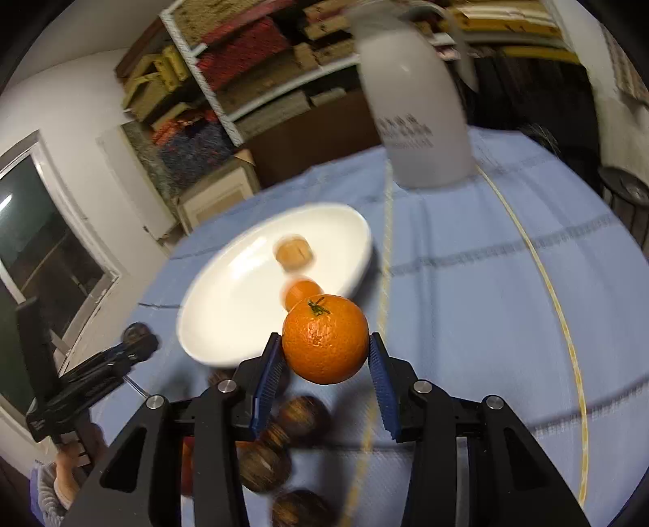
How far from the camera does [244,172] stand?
1147 mm

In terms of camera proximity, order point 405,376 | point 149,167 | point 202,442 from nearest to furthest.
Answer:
point 202,442 → point 405,376 → point 149,167

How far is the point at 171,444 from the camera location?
0.05 metres

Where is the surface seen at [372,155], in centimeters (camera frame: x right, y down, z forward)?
(10.4, -27.2, 50.9)

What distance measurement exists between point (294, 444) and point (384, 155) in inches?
20.81

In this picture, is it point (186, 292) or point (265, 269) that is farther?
point (186, 292)

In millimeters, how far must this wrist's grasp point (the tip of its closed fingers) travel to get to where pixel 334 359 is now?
26

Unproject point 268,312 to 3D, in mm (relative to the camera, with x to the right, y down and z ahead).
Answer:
(-62, 39, 263)

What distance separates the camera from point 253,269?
1.145 ft

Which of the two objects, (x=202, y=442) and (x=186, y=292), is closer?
(x=202, y=442)

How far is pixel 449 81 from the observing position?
0.23 metres

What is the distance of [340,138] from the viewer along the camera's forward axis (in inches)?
39.63

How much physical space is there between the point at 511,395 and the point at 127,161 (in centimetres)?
180.6

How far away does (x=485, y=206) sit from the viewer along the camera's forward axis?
0.25 metres

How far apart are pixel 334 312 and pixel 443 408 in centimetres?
6.2

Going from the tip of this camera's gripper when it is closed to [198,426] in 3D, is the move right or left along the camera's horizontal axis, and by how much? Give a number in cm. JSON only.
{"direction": "left", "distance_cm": 3.6}

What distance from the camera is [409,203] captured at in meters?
0.32

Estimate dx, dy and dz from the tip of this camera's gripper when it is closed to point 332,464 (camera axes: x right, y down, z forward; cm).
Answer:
(0.3, 9.0, 0.4)

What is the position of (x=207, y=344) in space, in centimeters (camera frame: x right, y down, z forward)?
(-13.5, 7.7, 25.4)

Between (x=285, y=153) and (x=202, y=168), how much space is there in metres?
0.61

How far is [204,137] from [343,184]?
1.21 m

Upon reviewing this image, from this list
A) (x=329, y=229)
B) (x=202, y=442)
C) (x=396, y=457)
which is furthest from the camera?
(x=329, y=229)

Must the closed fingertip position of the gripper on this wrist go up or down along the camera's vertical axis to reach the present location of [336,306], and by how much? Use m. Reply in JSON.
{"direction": "up", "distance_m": 0.023}

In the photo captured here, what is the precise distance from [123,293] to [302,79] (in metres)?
1.44

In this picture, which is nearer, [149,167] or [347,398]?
[347,398]

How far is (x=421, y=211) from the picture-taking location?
29.7 centimetres

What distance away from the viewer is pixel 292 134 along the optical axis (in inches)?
40.68
